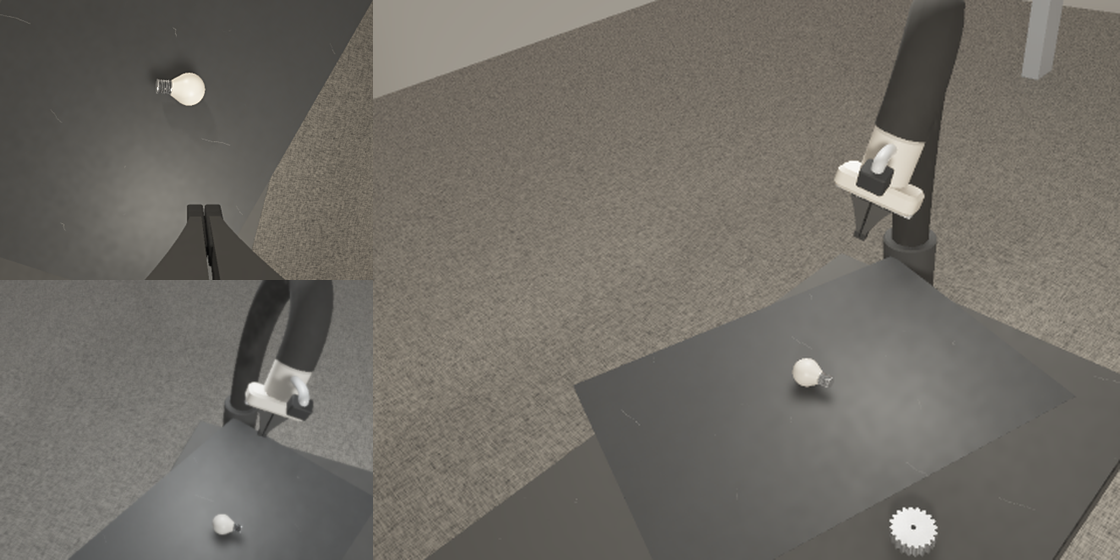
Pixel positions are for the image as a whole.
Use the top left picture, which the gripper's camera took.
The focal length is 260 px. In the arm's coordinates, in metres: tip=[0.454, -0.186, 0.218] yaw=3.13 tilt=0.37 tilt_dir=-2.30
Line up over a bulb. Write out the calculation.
Bulb: pixel (183, 88)
Where the gripper would land: (146, 142)
Gap right in the picture: about 0.037 m
Gap up in the picture: about 0.065 m
Picture right, in the arm's axes = (cos(yaw), sin(yaw)) = (cos(3.13), sin(3.13)) = (-1.000, 0.012)
Picture up, in the arm's axes = (-sin(yaw), cos(yaw)) = (-0.012, -1.000)
Move = gap right * picture right + gap up * picture up = 0.037 * (-1.000, 0.012) + 0.065 * (-0.012, -1.000) = (-0.038, -0.065) m
New position = tip + move = (0.454, -0.186) + (-0.038, -0.065) = (0.416, -0.251) m
Length of the move = sqrt((-0.038)^2 + (-0.065)^2) = 0.075 m
Lined up already (within 0.02 m)? 0.075 >= 0.02, so no
